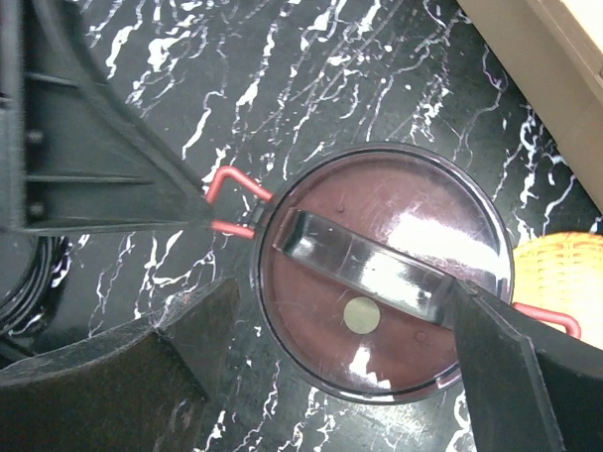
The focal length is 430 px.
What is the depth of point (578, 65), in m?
0.255
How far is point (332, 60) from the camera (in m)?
0.452
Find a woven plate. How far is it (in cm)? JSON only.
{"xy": [586, 278], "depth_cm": 37.5}
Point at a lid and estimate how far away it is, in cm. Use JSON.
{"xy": [390, 192], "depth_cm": 24.1}
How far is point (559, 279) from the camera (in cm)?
37.8
